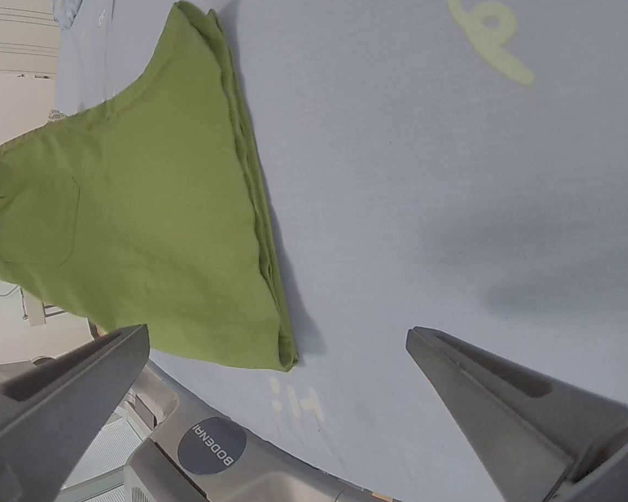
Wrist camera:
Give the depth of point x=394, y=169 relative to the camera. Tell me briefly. Looks like 11.8cm.
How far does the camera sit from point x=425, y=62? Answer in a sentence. I'd estimate 9.8cm.
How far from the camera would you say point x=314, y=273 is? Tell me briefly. Looks like 15.6cm.
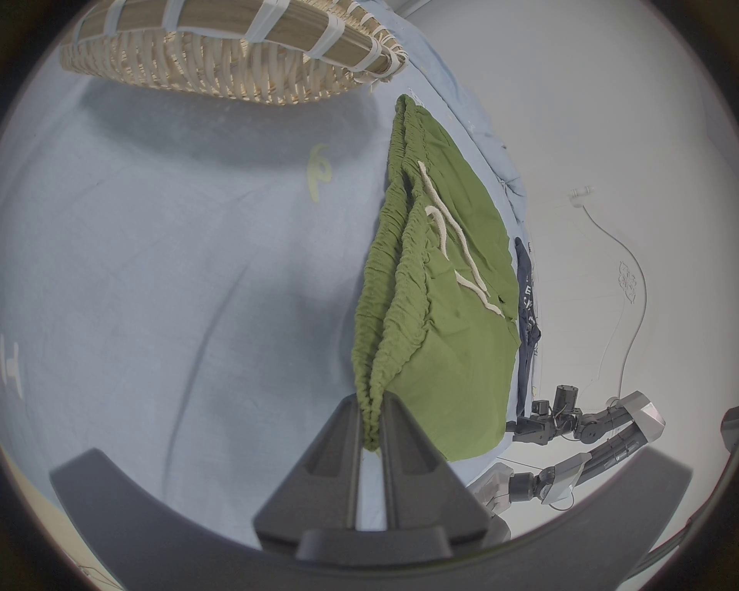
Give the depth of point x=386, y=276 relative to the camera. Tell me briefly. Looks like 12.1cm.
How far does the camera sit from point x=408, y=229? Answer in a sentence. I'd estimate 12.9cm.
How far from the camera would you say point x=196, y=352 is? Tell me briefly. Looks like 7.4cm.
